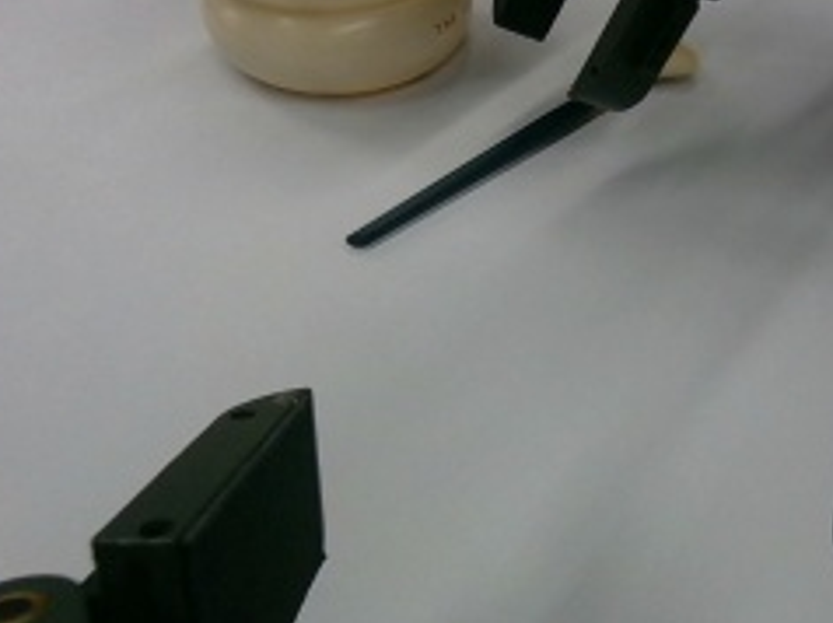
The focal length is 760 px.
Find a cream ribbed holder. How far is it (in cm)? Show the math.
Location: (334, 26)
Opposite edges: (208, 28), (467, 28)
Span in the image = 467 - 208 = 259 px
Actual span ≈ 9.4 cm
Depth = focal length * actual span / span in the image = 760 * 9.4 / 259 = 27.6 cm
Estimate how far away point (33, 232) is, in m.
0.234
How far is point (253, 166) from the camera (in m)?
0.258
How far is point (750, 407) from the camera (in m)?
0.201
